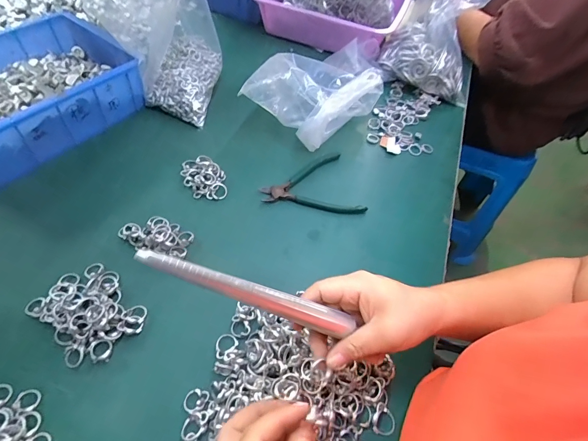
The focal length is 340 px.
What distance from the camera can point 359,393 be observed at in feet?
1.11

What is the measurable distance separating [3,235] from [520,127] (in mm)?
1010

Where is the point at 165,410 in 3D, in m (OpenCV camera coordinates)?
(-0.125, 0.185, 0.329)

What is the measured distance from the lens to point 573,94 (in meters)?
0.70

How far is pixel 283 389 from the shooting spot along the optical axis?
1.018 feet

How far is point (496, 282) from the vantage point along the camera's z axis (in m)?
0.32

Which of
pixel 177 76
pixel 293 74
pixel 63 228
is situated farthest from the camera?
pixel 177 76

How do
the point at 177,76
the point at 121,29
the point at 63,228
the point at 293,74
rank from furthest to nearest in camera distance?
the point at 121,29 → the point at 177,76 → the point at 293,74 → the point at 63,228

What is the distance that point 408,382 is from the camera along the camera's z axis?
1.159 feet

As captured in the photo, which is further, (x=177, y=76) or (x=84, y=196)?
(x=177, y=76)

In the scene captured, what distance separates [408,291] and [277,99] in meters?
0.35

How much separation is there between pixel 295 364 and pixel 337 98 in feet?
1.17

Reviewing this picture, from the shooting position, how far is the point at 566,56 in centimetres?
62.7

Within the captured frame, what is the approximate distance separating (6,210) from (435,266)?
0.57 metres

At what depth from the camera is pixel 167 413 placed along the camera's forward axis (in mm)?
329

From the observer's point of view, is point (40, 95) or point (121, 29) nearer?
point (40, 95)

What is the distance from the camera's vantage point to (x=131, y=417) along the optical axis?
32.0 centimetres

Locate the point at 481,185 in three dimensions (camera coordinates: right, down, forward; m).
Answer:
(0.752, -0.139, 1.352)

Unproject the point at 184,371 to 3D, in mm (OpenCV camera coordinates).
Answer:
(-114, 156, 352)

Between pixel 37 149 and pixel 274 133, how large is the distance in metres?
0.34

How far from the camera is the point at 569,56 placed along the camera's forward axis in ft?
2.06

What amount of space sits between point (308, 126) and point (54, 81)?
381 mm

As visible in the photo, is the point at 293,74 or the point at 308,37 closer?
the point at 293,74
